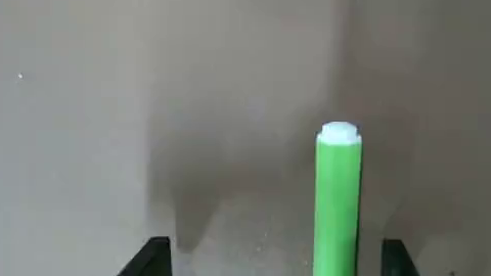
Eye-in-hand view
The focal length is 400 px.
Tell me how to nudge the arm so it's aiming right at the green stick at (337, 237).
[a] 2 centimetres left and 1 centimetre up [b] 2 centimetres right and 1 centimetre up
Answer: b
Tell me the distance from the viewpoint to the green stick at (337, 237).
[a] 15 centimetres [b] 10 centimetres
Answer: a
